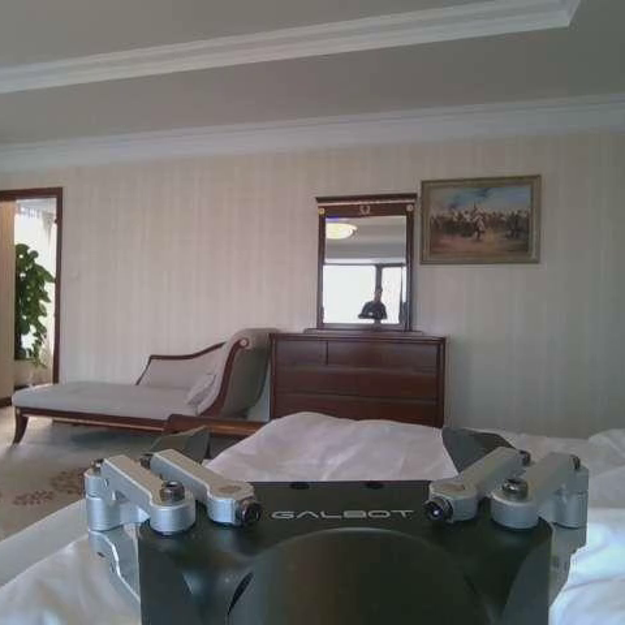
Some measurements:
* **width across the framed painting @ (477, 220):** 75.7 cm.
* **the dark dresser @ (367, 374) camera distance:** 325.7 cm.
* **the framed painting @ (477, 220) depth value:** 351.3 cm.
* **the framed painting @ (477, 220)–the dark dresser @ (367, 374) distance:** 131.6 cm.
